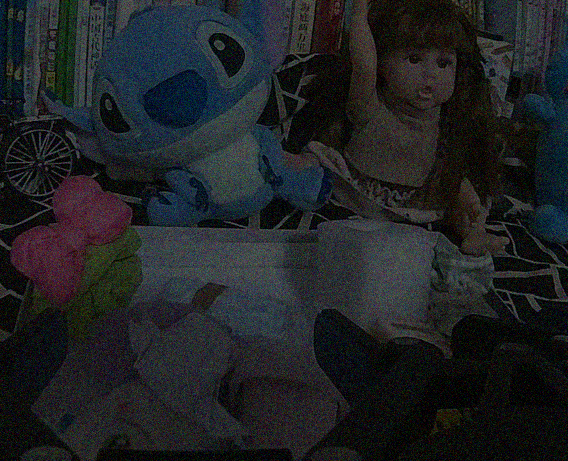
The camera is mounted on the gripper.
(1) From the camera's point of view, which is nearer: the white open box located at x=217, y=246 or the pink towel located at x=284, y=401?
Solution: The pink towel sits closer.
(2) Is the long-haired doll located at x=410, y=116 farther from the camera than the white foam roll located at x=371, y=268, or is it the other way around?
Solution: Looks like the long-haired doll.
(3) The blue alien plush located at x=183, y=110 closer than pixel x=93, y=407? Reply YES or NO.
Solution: NO.
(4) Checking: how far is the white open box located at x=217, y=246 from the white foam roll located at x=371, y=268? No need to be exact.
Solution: About 12 centimetres.
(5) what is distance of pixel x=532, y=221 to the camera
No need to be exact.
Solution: Around 52 centimetres.
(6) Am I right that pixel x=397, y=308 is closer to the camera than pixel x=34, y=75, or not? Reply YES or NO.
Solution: YES.
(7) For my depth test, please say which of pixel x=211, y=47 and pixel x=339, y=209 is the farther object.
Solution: Probably pixel x=339, y=209.
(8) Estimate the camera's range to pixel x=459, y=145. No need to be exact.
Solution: Roughly 45 centimetres.
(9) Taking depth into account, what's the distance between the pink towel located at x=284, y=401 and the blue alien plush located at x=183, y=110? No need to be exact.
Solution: approx 22 centimetres
